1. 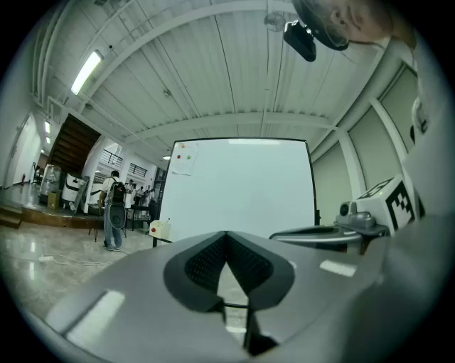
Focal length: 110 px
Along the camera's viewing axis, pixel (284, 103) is 56 in out.
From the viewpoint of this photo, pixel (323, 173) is 98 in away.
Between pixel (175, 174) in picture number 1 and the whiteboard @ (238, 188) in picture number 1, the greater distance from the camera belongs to pixel (175, 174) in picture number 1.
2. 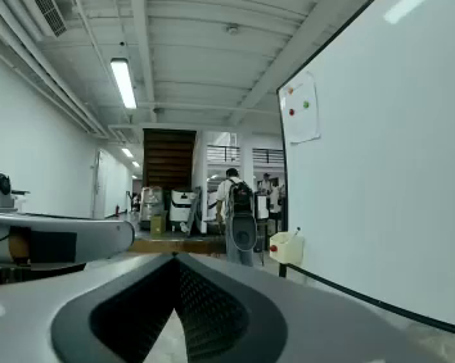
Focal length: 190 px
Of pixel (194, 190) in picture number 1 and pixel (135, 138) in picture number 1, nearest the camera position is pixel (194, 190) in picture number 1.
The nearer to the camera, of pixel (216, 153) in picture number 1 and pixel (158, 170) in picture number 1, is pixel (216, 153) in picture number 1.
